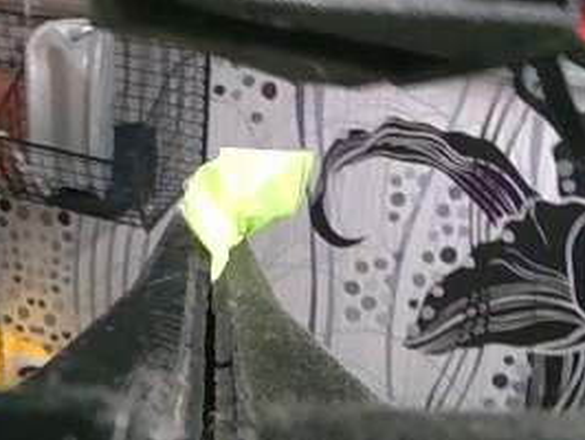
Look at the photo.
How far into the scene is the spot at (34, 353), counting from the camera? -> That's 92.7cm.
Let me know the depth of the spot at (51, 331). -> Looks like 92.7cm.
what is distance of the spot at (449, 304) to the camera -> Around 78.3cm.
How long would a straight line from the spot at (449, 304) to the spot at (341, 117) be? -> Approximately 19.4cm.
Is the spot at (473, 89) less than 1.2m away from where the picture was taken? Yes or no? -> yes
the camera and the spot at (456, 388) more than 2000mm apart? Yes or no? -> no
